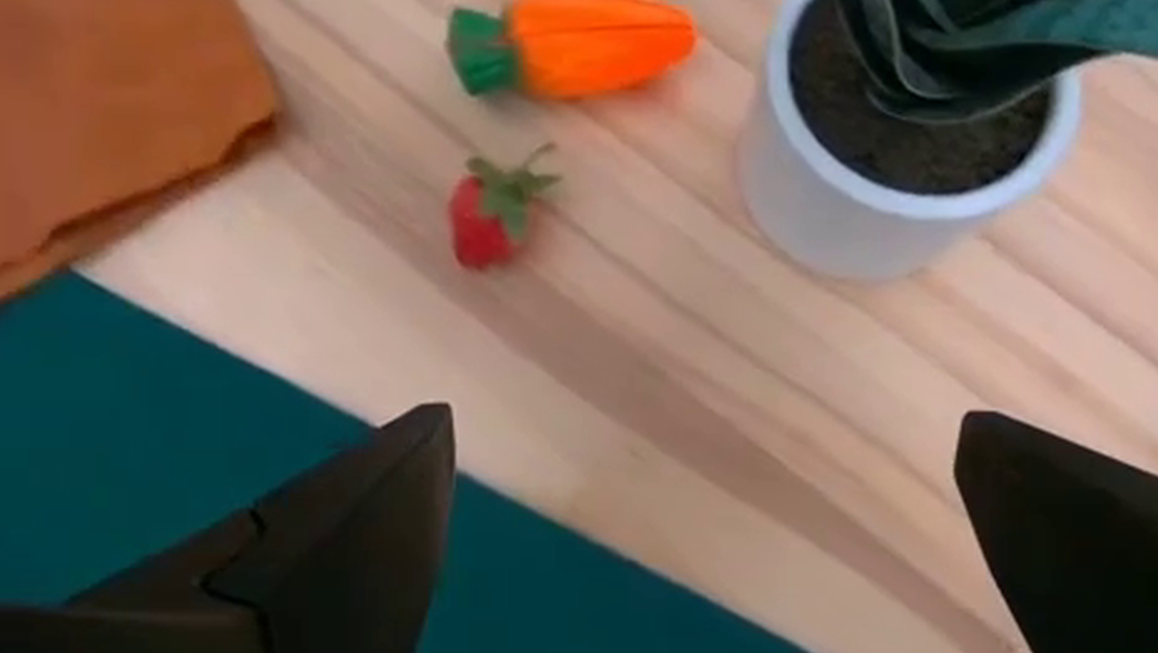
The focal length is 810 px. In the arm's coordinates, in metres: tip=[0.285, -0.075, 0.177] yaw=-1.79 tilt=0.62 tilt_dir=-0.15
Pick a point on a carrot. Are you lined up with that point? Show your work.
Carrot: at (576, 43)
Going straight down, the gripper lands at: (679, 489)
Gap right in the image ≈ -0.035 m
Gap up in the image ≈ 0.156 m
Image right, in the arm's axes = (cos(yaw), sin(yaw)) = (cos(-1.79), sin(-1.79)) = (-0.217, -0.976)
Image up, in the arm's axes = (-sin(yaw), cos(yaw)) = (0.976, -0.217)
Move = gap right * image right + gap up * image up = -0.035 * (-0.217, -0.976) + 0.156 * (0.976, -0.217) = (0.160, 0.000) m
New position = tip + move = (0.285, -0.075) + (0.160, 0.000) = (0.445, -0.075) m
Length of the move = sqrt(0.160^2 + 0.000^2) = 0.160 m
Lined up (within 0.02 m)? 0.160 >= 0.02, so no
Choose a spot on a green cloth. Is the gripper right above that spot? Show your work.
Green cloth: at (56, 449)
Going straight down, the gripper lands at: (679, 489)
Gap right in the image ≈ -0.224 m
Gap up in the image ≈ 0.014 m
Image right, in the arm's axes = (cos(yaw), sin(yaw)) = (cos(-1.79), sin(-1.79)) = (-0.217, -0.976)
Image up, in the arm's axes = (-sin(yaw), cos(yaw)) = (0.976, -0.217)
Move = gap right * image right + gap up * image up = -0.224 * (-0.217, -0.976) + 0.014 * (0.976, -0.217) = (0.062, 0.216) m
New position = tip + move = (0.285, -0.075) + (0.062, 0.216) = (0.347, 0.141) m
Length of the move = sqrt(0.062^2 + 0.216^2) = 0.225 m
Lined up (within 0.02 m)? 0.225 >= 0.02, so no
